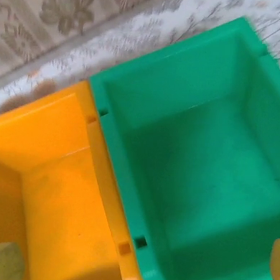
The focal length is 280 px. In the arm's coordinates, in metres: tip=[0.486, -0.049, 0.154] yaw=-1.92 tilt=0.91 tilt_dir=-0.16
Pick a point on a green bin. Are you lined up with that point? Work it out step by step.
Green bin: at (213, 183)
Going straight down, the gripper lands at: (189, 268)
Offset right in the picture ≈ 0.027 m
Offset up in the picture ≈ 0.064 m
Picture right, in the arm's axes = (cos(yaw), sin(yaw)) = (cos(-1.92), sin(-1.92)) = (-0.342, -0.940)
Picture up, in the arm's axes = (-sin(yaw), cos(yaw)) = (0.940, -0.342)
Move = offset right · picture right + offset up · picture up = 0.027 · (-0.342, -0.940) + 0.064 · (0.940, -0.342) = (0.051, -0.047) m
New position = tip + move = (0.486, -0.049) + (0.051, -0.047) = (0.537, -0.096) m
Length of the move = √(0.051² + (-0.047)²) = 0.069 m
Lined up (within 0.02 m)? 0.069 ≥ 0.02, so no
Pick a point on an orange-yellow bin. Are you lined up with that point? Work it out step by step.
Orange-yellow bin: at (48, 212)
Going straight down, the gripper lands at: (189, 268)
Offset right in the picture ≈ -0.123 m
Offset up in the picture ≈ 0.051 m
Picture right, in the arm's axes = (cos(yaw), sin(yaw)) = (cos(-1.92), sin(-1.92)) = (-0.342, -0.940)
Picture up, in the arm's axes = (-sin(yaw), cos(yaw)) = (0.940, -0.342)
Move = offset right · picture right + offset up · picture up = -0.123 · (-0.342, -0.940) + 0.051 · (0.940, -0.342) = (0.090, 0.098) m
New position = tip + move = (0.486, -0.049) + (0.090, 0.098) = (0.576, 0.049) m
Length of the move = √(0.090² + 0.098²) = 0.133 m
Lined up (within 0.02 m)? 0.133 ≥ 0.02, so no
